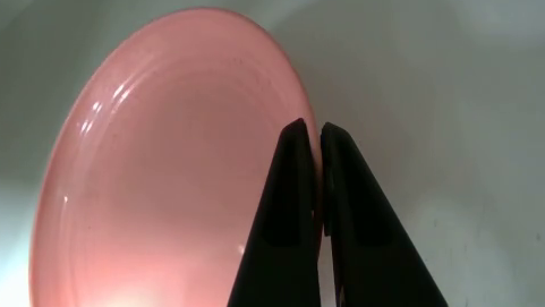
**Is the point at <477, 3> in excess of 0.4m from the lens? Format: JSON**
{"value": false}

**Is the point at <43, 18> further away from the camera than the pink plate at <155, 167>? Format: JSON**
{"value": true}

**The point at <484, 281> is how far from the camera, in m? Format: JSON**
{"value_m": 0.122}

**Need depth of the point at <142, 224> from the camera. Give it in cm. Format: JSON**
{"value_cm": 17.3}

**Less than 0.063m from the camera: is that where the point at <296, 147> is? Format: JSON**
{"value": false}

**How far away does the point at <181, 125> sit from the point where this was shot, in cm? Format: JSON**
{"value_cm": 16.7}

